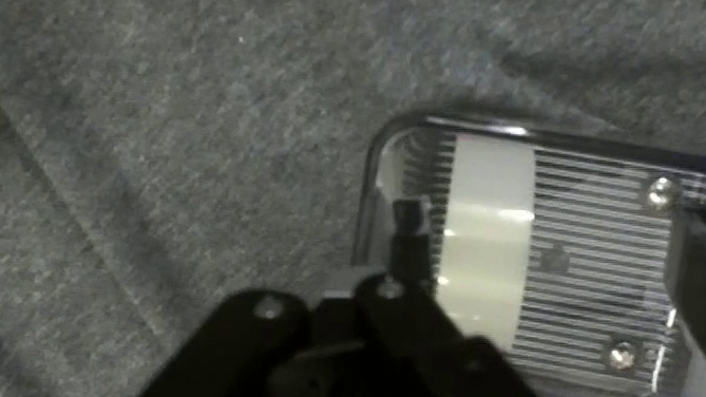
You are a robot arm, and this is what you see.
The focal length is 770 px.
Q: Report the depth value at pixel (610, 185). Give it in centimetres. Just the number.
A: 20.8
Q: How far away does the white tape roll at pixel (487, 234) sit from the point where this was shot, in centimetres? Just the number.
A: 19.9
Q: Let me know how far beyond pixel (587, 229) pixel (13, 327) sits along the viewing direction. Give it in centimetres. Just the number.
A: 4.3
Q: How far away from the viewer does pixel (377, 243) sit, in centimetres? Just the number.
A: 21.7
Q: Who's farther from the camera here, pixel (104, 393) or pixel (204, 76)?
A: pixel (104, 393)
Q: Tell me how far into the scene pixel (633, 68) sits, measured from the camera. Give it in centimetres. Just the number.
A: 20.5
